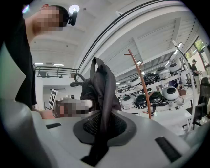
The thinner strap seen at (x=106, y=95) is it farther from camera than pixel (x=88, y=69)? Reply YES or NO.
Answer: NO
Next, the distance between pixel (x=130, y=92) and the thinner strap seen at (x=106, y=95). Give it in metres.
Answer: ~1.00 metres
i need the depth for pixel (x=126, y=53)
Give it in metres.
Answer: ~1.85 metres
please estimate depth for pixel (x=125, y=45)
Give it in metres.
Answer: ~1.46 metres
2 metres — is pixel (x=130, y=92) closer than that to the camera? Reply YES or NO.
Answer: YES
